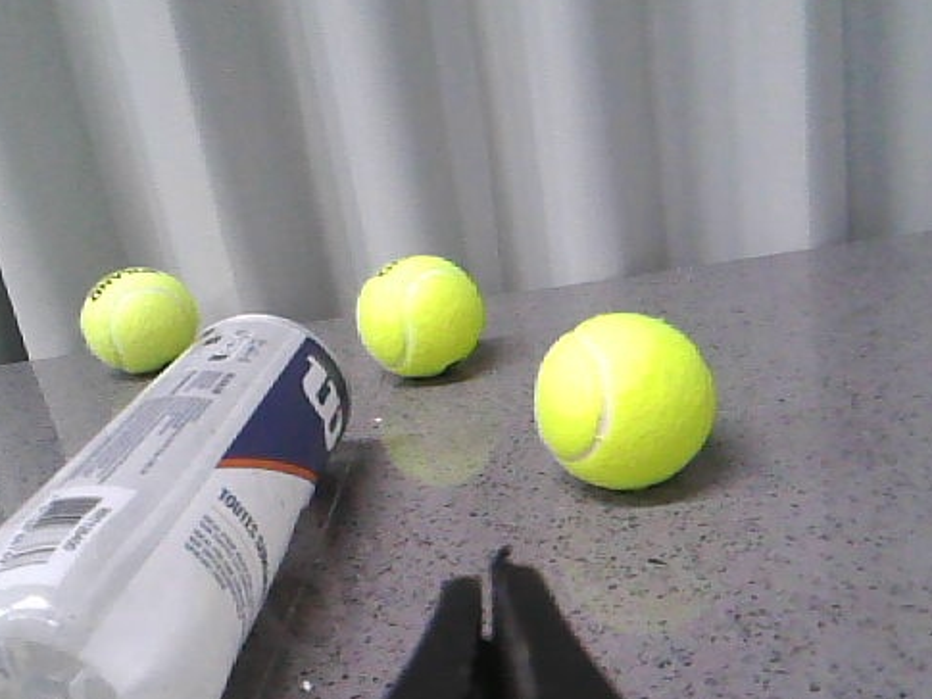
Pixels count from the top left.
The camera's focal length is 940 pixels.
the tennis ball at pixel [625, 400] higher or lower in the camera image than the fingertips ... higher
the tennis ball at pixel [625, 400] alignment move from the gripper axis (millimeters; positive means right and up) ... [48, -51]
